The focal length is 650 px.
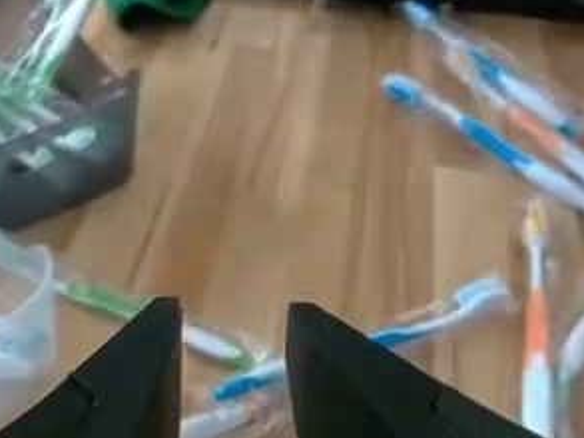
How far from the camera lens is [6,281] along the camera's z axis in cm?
36.9

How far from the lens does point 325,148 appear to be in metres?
0.477

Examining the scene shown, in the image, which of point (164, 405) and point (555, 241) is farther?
point (555, 241)

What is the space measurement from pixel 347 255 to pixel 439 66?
21.7 centimetres

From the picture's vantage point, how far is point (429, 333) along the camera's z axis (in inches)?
15.07

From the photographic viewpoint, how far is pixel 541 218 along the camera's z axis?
1.442 ft

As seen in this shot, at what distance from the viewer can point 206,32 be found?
559mm

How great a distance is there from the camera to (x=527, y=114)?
0.512 metres

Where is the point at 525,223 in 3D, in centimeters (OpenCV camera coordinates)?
(14.6, 0.3, 44.6)

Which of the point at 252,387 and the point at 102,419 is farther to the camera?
the point at 252,387

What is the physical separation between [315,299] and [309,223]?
5.9 centimetres

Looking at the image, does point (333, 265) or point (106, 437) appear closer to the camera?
point (106, 437)

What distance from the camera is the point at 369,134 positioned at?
19.33 inches

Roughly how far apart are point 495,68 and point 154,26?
28.2 centimetres

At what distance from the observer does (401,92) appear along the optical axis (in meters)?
0.516

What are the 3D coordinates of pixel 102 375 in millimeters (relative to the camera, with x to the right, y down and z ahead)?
(-22, 19, 73)

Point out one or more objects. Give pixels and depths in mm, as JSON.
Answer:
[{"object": "dark bin", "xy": [32, 144], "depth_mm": 356}]

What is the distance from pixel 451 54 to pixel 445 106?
7.1cm
